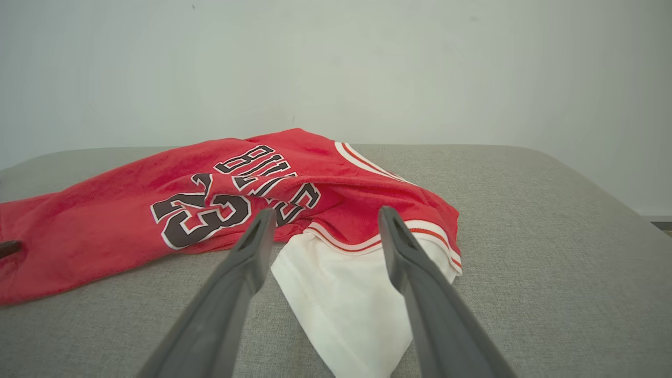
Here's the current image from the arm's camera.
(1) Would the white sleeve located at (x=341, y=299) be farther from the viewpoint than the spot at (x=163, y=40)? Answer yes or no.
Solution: No
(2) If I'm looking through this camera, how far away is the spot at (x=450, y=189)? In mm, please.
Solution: 317 millimeters
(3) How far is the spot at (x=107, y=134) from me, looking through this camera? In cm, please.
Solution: 67.9 centimeters
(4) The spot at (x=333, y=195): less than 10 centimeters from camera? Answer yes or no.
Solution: No
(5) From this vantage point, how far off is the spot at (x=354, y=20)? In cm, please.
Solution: 52.7 centimeters
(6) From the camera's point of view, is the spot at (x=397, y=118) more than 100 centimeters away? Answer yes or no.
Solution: No
